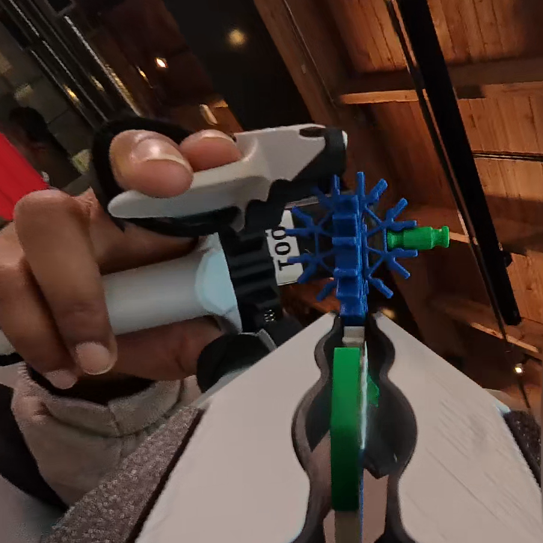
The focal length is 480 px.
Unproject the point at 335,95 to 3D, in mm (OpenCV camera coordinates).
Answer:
(616, -1444, 4528)

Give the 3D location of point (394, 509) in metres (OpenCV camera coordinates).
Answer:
(0.019, 0.037, 0.068)

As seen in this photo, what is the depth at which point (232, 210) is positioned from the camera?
18.9cm

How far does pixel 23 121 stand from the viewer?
18.500 ft

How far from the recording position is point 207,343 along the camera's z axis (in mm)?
228

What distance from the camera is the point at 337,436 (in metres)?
0.106

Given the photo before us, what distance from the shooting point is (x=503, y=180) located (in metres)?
3.723

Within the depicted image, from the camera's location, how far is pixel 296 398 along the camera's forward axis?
9.5cm

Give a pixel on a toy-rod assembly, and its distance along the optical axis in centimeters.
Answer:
[344, 421], 10.7 centimeters

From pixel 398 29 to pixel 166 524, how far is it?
351.6cm

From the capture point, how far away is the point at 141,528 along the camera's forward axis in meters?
0.071

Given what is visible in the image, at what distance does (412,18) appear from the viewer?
3037mm
